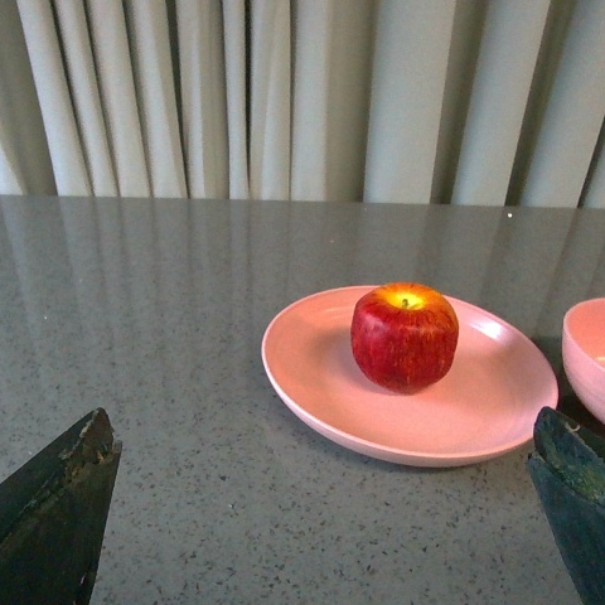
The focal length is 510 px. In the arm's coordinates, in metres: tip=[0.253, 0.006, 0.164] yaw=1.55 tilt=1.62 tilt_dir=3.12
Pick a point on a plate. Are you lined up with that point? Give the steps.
Plate: at (478, 412)
Where the gripper would land, going straight down: below the picture
Gap right in the picture: about 0.134 m
Gap up in the picture: about 0.182 m
Picture right, in the arm's axes = (cos(yaw), sin(yaw)) = (cos(1.55), sin(1.55)) = (0.021, 1.000)
Picture up, in the arm's axes = (-sin(yaw), cos(yaw)) = (-1.000, 0.021)
Move = gap right * picture right + gap up * picture up = 0.134 * (0.021, 1.000) + 0.182 * (-1.000, 0.021) = (-0.179, 0.138) m
Goal = tip + move = (0.253, 0.006) + (-0.179, 0.138) = (0.074, 0.144) m
Length of the move = sqrt((-0.179)^2 + 0.138^2) = 0.226 m
Lined up (within 0.02 m)? 0.226 >= 0.02, so no
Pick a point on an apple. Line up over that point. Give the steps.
Apple: at (405, 328)
Where the gripper would land, going straight down: below the picture
Gap right in the picture: about 0.078 m
Gap up in the picture: about 0.190 m
Picture right, in the arm's axes = (cos(yaw), sin(yaw)) = (cos(1.55), sin(1.55)) = (0.021, 1.000)
Picture up, in the arm's axes = (-sin(yaw), cos(yaw)) = (-1.000, 0.021)
Move = gap right * picture right + gap up * picture up = 0.078 * (0.021, 1.000) + 0.190 * (-1.000, 0.021) = (-0.188, 0.082) m
Goal = tip + move = (0.253, 0.006) + (-0.188, 0.082) = (0.065, 0.088) m
Length of the move = sqrt((-0.188)^2 + 0.082^2) = 0.205 m
Lined up before moving (within 0.02 m)? 0.205 >= 0.02, so no
